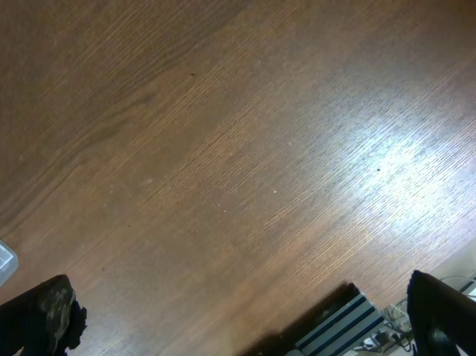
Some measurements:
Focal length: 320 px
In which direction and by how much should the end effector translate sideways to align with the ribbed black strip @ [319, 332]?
Right: 10.9 cm
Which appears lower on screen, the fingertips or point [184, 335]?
Point [184, 335]
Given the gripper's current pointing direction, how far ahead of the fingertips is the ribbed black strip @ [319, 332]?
20.8 cm
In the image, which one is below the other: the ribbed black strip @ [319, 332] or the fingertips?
The ribbed black strip @ [319, 332]
